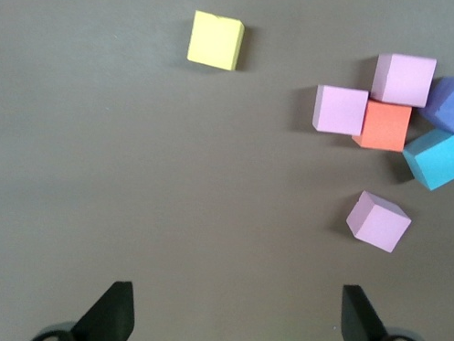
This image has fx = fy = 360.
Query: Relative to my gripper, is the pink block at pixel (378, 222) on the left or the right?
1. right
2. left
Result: 1.
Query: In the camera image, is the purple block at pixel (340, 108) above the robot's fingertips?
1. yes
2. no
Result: 1.
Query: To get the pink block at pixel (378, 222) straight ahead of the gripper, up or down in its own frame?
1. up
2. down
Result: 2.
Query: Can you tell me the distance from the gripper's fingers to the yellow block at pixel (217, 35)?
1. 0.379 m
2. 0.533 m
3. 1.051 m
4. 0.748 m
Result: 1.
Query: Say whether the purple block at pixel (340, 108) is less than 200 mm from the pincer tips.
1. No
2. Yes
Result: 1.
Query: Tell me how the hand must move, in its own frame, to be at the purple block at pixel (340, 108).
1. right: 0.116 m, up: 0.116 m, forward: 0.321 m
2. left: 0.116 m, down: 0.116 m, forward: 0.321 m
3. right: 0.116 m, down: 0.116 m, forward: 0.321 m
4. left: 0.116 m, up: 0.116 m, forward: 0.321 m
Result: 1.
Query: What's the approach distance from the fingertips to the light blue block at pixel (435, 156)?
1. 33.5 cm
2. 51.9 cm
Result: 1.
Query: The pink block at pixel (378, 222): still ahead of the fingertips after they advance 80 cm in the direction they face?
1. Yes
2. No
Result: 2.
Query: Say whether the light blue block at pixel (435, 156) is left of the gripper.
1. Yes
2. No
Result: 2.
